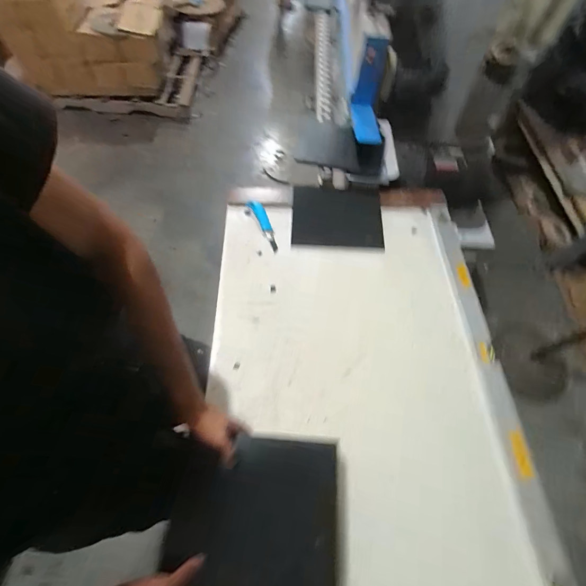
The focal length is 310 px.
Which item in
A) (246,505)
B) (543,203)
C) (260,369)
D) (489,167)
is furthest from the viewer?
(543,203)

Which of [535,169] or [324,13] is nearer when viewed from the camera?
[324,13]

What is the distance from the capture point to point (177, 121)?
2.473m

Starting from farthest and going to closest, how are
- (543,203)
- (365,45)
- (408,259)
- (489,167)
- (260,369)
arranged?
(543,203), (489,167), (365,45), (408,259), (260,369)

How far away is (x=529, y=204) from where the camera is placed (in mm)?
2181

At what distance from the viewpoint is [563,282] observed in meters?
1.720

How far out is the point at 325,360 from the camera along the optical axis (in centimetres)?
75.0

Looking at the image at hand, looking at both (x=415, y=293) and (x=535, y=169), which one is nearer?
(x=415, y=293)

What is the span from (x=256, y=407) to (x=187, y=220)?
156.5cm

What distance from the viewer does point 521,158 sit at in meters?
2.183

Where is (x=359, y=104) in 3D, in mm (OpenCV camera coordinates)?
(243, -689, 1139)

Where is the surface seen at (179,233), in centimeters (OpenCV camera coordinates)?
(-70.9, -37.3, 195.4)

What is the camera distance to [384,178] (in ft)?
3.313

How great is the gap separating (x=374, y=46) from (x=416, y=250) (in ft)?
2.179

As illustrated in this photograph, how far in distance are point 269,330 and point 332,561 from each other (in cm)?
45.7

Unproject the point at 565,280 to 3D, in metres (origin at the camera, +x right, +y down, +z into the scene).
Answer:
(1.501, -0.069, 1.721)

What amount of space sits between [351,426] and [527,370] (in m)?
1.456

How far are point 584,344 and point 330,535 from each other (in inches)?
66.94

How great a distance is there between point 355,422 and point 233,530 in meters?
0.309

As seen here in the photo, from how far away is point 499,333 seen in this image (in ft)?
5.769

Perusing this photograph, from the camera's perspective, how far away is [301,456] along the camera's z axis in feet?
1.910

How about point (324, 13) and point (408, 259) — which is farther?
point (324, 13)

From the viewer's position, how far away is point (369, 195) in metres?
1.030
